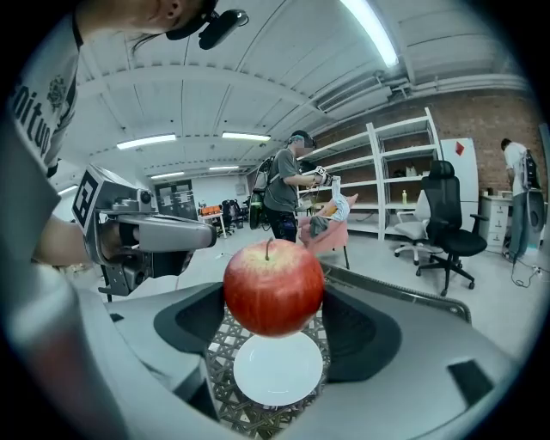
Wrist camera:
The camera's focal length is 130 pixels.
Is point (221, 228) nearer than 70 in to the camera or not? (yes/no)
No.
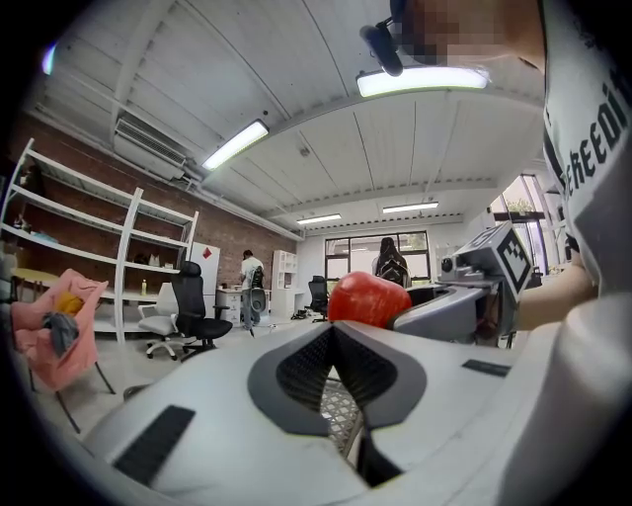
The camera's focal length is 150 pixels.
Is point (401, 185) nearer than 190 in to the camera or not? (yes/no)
Yes.
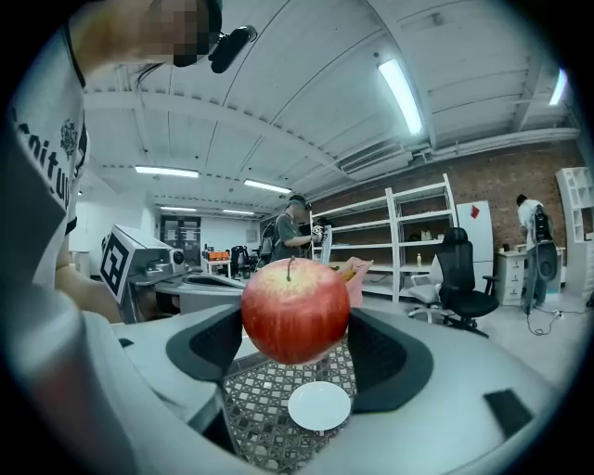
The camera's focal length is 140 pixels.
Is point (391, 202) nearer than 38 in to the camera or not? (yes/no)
No.
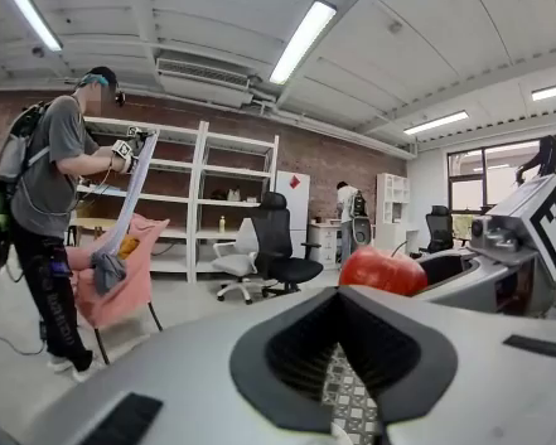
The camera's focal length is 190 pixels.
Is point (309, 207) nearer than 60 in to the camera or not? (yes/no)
No.
